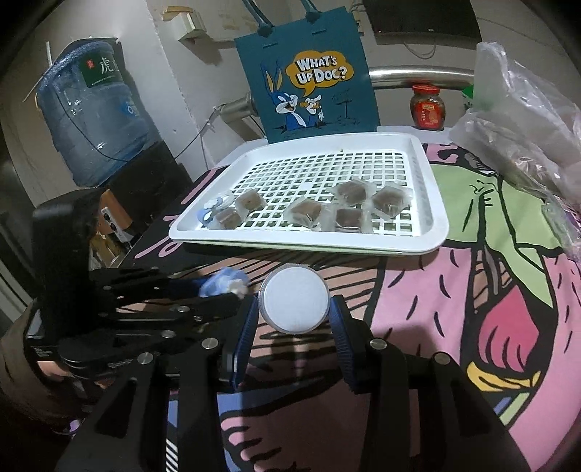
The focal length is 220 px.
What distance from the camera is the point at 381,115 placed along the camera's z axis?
46.0 cm

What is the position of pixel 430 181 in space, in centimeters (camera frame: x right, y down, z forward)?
(14.0, -6.3, 18.9)

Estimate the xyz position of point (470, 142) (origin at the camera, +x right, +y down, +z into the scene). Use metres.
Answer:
(0.283, -0.160, 0.242)

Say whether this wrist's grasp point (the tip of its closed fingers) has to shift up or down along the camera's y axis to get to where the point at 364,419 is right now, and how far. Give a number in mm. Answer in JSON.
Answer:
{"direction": "down", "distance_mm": 70}

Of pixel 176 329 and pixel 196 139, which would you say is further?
pixel 196 139

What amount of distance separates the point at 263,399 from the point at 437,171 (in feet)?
1.099

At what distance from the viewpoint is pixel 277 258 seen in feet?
0.737

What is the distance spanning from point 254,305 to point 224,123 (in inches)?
25.29

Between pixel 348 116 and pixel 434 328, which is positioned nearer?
pixel 434 328

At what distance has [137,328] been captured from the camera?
109mm

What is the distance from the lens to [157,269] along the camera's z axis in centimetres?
18.3

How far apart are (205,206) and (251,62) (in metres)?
0.355

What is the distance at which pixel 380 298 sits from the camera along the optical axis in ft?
0.524

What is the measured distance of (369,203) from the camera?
19.8cm

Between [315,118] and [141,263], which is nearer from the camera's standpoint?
[141,263]

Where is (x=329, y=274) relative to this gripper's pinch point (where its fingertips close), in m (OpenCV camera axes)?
(0.031, -0.010, 0.062)

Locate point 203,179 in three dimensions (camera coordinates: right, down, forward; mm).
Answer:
(-204, -148, 472)

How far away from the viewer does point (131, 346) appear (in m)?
0.093

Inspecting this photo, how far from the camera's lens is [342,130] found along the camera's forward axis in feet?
1.390

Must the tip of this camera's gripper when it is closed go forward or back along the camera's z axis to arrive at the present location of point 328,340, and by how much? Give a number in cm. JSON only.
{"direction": "forward", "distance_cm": 2.0}

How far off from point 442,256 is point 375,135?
0.772ft

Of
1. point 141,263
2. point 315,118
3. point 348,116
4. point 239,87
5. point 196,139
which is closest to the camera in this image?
point 141,263

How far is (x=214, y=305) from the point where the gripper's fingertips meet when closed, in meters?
0.064

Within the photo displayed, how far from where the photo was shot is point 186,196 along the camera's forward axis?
434 mm

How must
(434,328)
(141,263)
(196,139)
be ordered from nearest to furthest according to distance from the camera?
1. (434,328)
2. (141,263)
3. (196,139)

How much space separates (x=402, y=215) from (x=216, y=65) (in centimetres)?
69.7

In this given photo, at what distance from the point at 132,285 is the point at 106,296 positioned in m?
0.027
